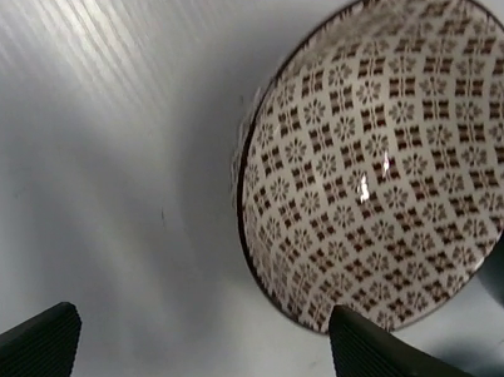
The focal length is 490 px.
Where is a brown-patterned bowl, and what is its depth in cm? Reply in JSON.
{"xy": [383, 150], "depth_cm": 21.0}
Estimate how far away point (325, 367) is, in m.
0.263
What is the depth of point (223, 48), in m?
0.187
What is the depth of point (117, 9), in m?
0.170
